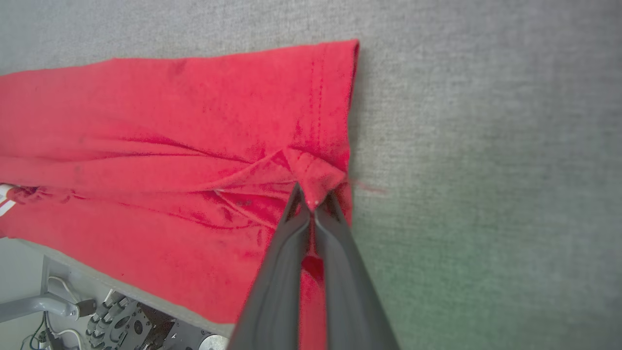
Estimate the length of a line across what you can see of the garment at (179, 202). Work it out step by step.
Physical size ≈ 14.3 cm
Edge pixels: (179, 59), (179, 305)
Size in the image = 305 − 59 = 246 px
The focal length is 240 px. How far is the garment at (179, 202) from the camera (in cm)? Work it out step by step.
Depth = focal length × physical size / size in the image = 240 × 14.3 / 246 = 14.0 cm
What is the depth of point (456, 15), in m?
0.085
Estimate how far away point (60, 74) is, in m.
0.172
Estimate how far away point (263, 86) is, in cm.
10.8
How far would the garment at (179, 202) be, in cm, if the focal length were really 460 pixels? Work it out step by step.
Depth = focal length × physical size / size in the image = 460 × 14.3 / 246 = 26.7 cm
